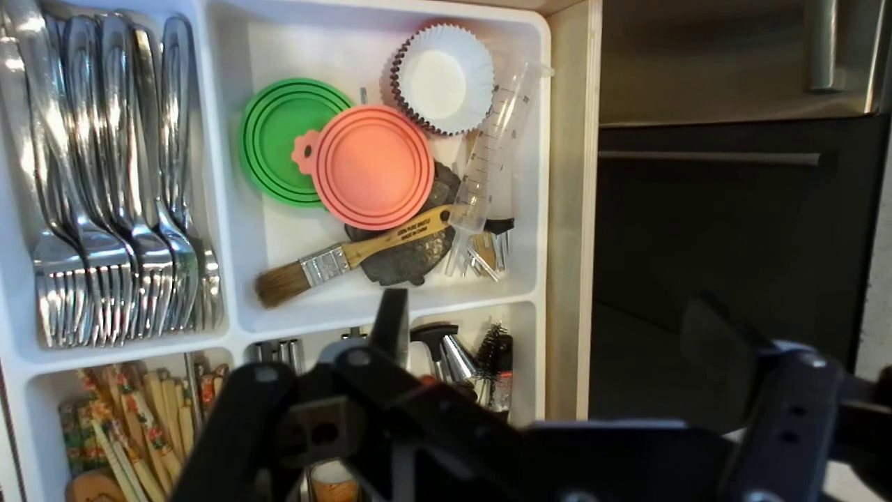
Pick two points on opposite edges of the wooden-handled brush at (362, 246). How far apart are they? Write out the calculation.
Physical size ≈ 15.9 cm
Edge pixels: (258, 294), (450, 206)
Size in pixels = √((450 − 258)² + (294 − 206)²) = 211 px
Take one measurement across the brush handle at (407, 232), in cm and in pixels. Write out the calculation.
Physical size ≈ 8.8 cm
Edge pixels: (345, 257), (448, 217)
Size in pixels = √((448 − 345)² + (257 − 217)²) = 110 px
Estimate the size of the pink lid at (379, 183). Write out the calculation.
Physical size ≈ 9.0 cm
Edge pixels: (339, 114), (401, 222)
Size in pixels = √((401 − 339)² + (222 − 114)²) = 125 px
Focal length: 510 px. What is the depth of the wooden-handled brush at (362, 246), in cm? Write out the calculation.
Depth = focal length × physical size ÷ size in pixels = 510 × 15.9 ÷ 211 = 38.4 cm
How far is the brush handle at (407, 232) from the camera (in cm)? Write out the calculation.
Depth = focal length × physical size ÷ size in pixels = 510 × 8.8 ÷ 110 = 40.8 cm
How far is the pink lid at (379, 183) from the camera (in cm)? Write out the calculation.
Depth = focal length × physical size ÷ size in pixels = 510 × 9.0 ÷ 125 = 36.7 cm
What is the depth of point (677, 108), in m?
0.681
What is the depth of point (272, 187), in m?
0.359
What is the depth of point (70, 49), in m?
0.297
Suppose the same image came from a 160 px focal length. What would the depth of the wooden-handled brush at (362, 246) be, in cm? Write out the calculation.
Depth = focal length × physical size ÷ size in pixels = 160 × 15.9 ÷ 211 = 12.1 cm
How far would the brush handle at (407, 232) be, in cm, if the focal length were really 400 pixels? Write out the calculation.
Depth = focal length × physical size ÷ size in pixels = 400 × 8.8 ÷ 110 = 32.0 cm
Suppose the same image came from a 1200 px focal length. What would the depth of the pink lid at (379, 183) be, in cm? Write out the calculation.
Depth = focal length × physical size ÷ size in pixels = 1200 × 9.0 ÷ 125 = 86.4 cm
